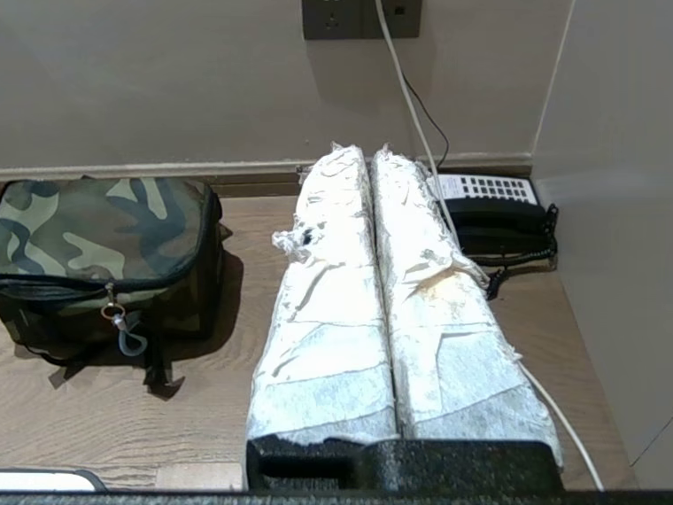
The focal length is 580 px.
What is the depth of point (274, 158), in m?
1.032
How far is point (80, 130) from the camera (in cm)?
98.8
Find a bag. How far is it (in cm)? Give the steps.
Location: (90, 236)
Edges: (70, 362), (121, 179)
Apparent span = sqrt((121 - 70)**2 + (362 - 179)**2) = 190 px
True span ~ 27.4 cm
Depth = focal length * true span / apparent span = 580 * 27.4 / 190 = 83.6 cm
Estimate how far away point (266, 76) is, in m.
0.914
